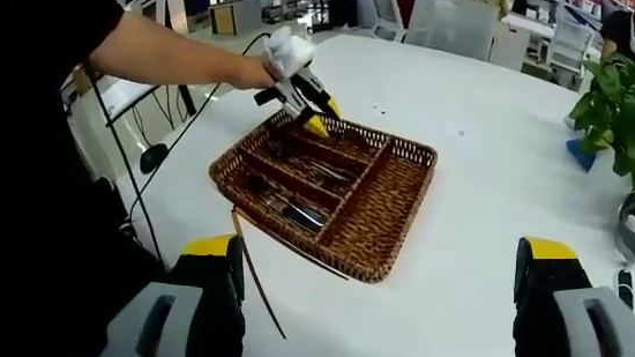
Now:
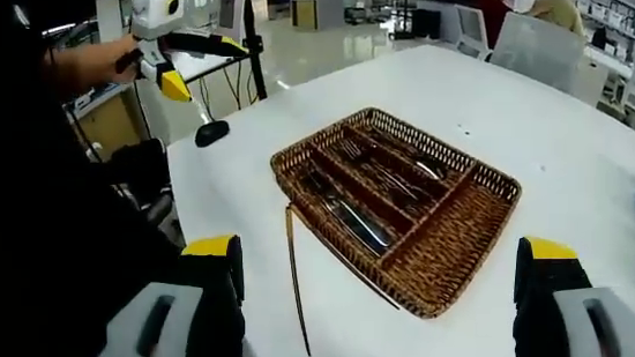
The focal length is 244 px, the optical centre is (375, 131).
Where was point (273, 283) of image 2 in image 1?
hidden
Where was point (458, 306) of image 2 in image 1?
[398, 266]
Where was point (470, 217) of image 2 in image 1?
[394, 187]
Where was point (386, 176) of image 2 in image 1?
[312, 164]
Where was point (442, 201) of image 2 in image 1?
[363, 176]
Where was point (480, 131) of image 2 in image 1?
[397, 108]
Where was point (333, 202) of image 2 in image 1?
[270, 197]
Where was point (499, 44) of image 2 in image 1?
[412, 24]
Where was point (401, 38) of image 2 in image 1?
[319, 31]
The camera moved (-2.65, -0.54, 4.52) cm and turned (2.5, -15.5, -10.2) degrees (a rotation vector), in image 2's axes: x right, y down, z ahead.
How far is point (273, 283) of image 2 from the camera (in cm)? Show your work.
In image 1: hidden, so can't triangulate
Estimated depth ~ 25.6 cm
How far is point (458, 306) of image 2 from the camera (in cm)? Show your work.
In image 1: (398, 266)
Lens distortion: too large to triangulate
Estimated depth ~ 23.6 cm
